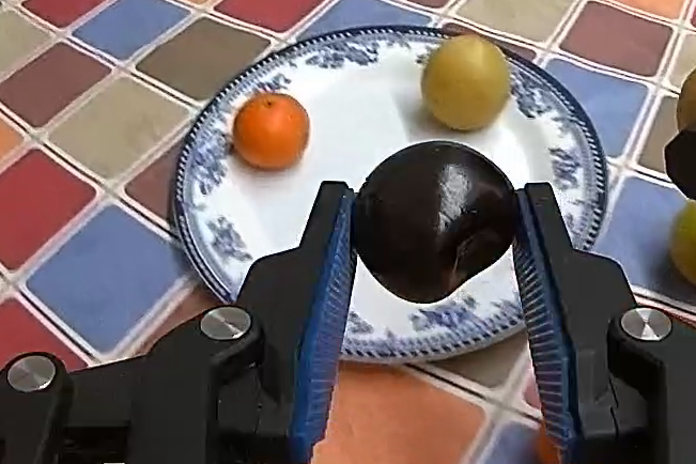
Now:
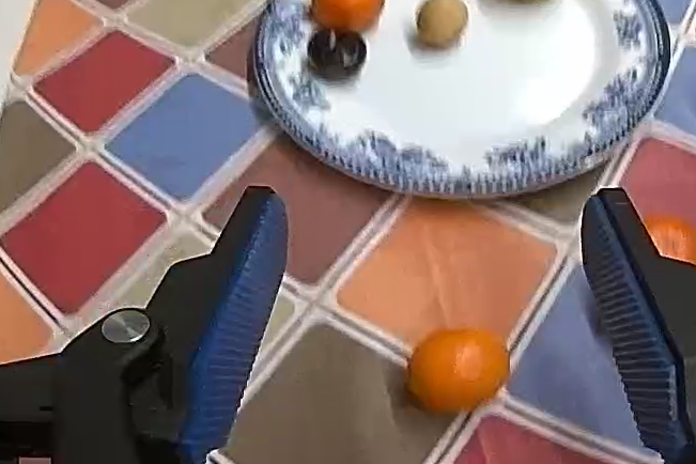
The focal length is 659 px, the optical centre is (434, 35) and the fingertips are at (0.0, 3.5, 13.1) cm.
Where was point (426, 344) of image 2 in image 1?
out of view
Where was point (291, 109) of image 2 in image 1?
[209, 259]
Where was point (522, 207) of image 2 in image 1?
[448, 372]
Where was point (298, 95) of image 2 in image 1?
[217, 243]
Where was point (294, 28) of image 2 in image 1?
[215, 164]
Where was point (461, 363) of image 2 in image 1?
out of view
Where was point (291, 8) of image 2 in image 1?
[212, 140]
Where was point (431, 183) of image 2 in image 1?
[354, 347]
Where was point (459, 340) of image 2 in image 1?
out of view
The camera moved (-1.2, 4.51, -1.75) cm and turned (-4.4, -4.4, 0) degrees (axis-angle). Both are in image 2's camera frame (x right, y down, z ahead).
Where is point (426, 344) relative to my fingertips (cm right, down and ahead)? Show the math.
Same point in image 1: out of view, so can't triangulate
Estimated depth ≈ 20.6 cm
Right of the camera ≈ -0.3 cm
Down from the camera ≈ 10.5 cm
Offset = (right, down, depth) − fingertips = (-0.3, 10.5, 20.6) − (0.0, 3.5, 13.1) = (-0.3, 7.0, 7.5) cm
Between the fingers? no
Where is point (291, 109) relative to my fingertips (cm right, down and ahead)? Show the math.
Same point in image 1: (209, 259)
Lens distortion: too large to triangulate
Estimated depth ≈ 30.5 cm
Right of the camera ≈ -6.8 cm
Down from the camera ≈ 3.5 cm
Offset = (right, down, depth) − fingertips = (-6.8, 3.5, 30.5) − (0.0, 3.5, 13.1) = (-6.8, 0.0, 17.4) cm
Between the fingers? no
